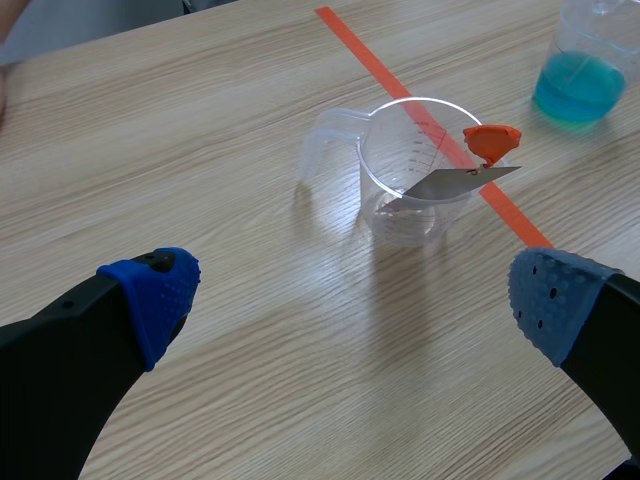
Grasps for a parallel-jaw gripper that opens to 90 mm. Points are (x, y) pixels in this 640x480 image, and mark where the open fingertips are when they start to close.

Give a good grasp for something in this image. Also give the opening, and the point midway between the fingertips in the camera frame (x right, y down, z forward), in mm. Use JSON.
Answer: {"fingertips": [[334, 206], [392, 183]], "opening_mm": 48, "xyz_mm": [29, -38, 284]}

